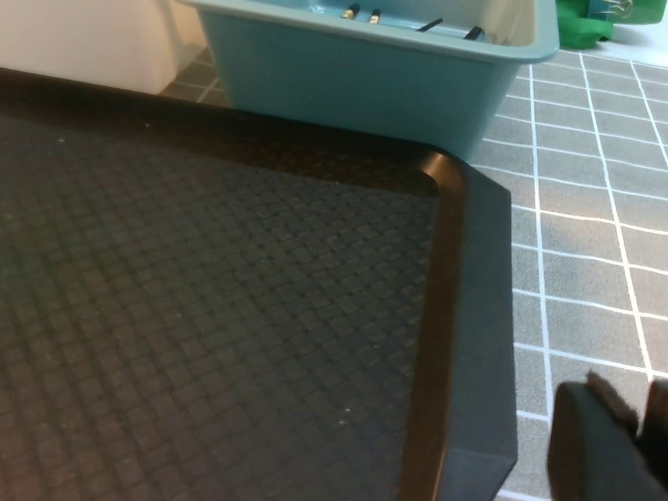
Depth estimate for pixel (528, 104), please.
[A] 20 in [B] 11 in
[A]
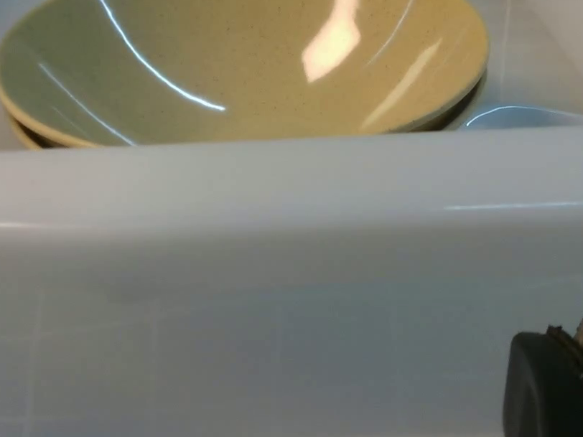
Depth estimate for the bowls at (238, 50), please.
[A] 9 in [B] 15 in
[B]
